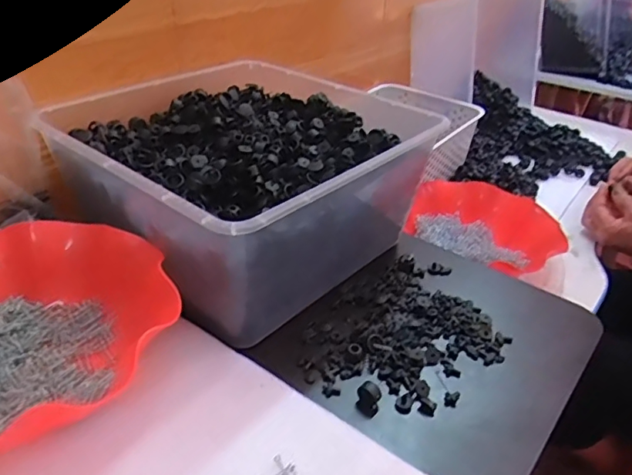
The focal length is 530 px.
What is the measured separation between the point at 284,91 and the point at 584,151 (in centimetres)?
67.8

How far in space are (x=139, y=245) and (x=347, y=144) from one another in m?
0.242

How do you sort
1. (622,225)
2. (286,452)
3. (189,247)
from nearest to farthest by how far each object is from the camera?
(286,452) < (189,247) < (622,225)

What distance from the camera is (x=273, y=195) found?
49.9cm

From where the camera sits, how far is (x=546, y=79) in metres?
1.402

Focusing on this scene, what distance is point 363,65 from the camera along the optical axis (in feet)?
3.351

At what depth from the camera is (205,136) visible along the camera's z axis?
568mm

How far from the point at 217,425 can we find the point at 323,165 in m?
0.269

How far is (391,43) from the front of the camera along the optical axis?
1.012 m

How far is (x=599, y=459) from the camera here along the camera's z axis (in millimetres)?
902

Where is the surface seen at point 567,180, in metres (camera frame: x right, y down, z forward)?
(0.448, -0.101, 0.951)

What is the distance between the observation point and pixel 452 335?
0.476 m

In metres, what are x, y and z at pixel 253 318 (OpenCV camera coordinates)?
(-0.050, 0.065, 0.431)

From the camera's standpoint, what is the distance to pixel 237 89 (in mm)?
656

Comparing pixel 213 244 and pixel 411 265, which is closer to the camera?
pixel 213 244

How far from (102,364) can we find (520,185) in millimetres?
718

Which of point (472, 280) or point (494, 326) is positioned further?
point (472, 280)

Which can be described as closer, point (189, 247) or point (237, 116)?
point (189, 247)

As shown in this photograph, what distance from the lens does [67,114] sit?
20.69 inches

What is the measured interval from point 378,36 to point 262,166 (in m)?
0.596

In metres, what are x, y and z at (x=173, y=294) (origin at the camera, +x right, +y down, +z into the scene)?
(-0.106, 0.042, 0.396)

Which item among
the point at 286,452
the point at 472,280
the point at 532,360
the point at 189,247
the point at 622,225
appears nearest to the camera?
the point at 286,452

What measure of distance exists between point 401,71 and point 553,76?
0.554 meters
